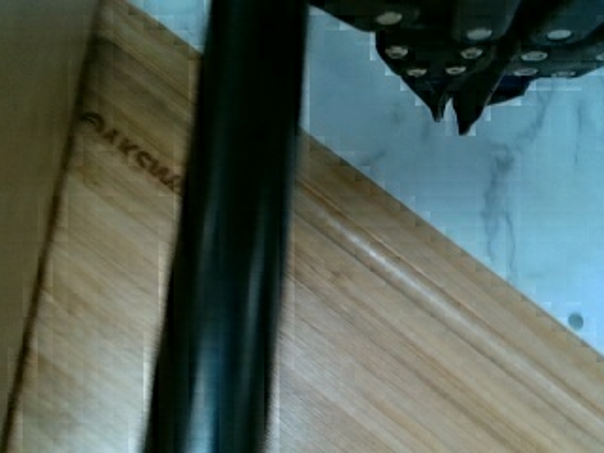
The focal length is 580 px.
estimated depth of pixel (180, 157)	18 centimeters
depth reading for pixel (178, 274)	11 centimeters
pixel (444, 134) observed depth	21 centimeters
lens-to-pixel (393, 346) distance	18 centimeters
